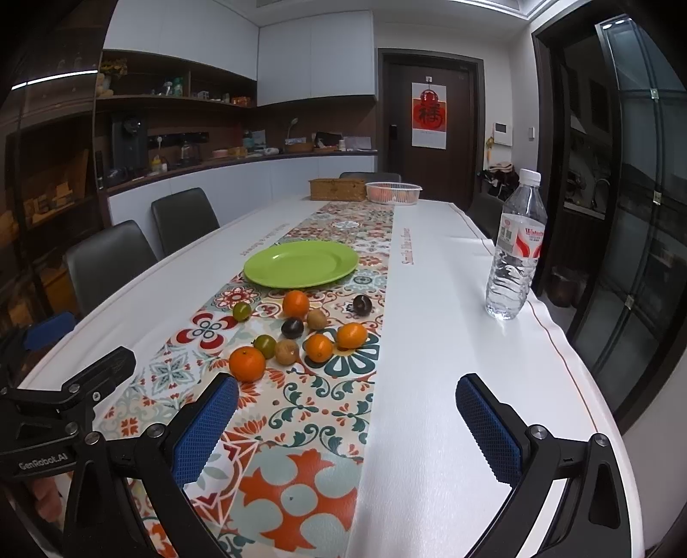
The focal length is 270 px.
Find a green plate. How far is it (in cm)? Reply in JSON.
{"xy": [301, 264], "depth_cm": 51.6}
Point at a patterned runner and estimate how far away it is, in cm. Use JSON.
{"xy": [278, 483], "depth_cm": 16.6}
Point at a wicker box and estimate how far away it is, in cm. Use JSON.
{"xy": [323, 189], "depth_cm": 116.8}
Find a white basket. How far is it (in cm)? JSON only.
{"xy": [380, 192], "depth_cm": 108.5}
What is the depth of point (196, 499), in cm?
13.9
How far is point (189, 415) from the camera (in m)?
0.072
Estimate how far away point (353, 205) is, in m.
1.058
